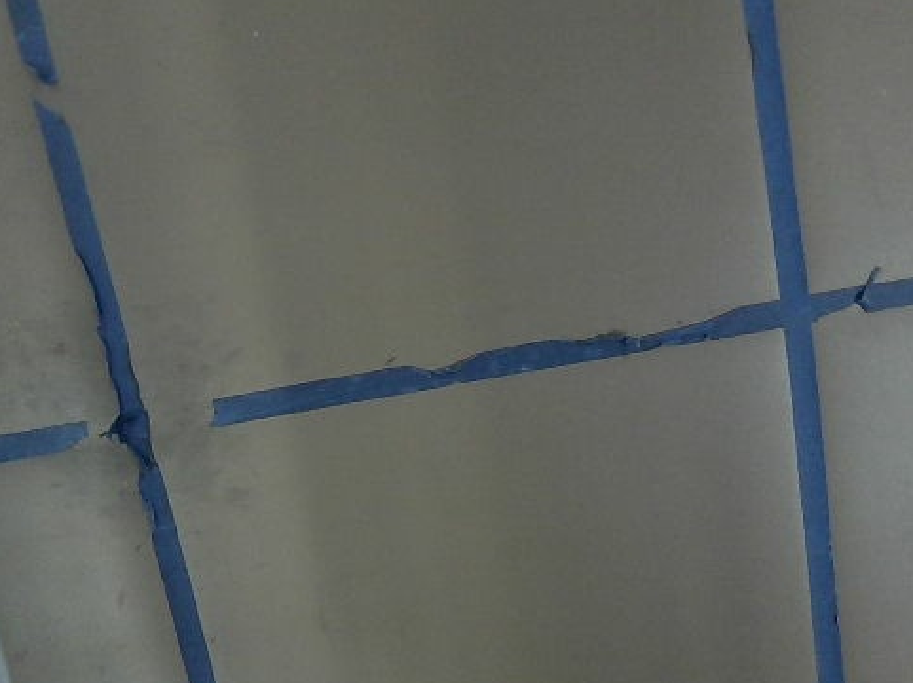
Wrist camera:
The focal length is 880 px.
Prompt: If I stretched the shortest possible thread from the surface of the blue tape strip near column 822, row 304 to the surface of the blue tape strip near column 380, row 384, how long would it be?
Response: Approximately 11 mm

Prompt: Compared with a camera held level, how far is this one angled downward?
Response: Approximately 82°

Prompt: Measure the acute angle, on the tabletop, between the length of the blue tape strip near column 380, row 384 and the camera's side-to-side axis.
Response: Approximately 10°

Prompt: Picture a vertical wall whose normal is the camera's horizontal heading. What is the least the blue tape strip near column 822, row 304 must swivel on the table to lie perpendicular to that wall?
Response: Approximately 72°

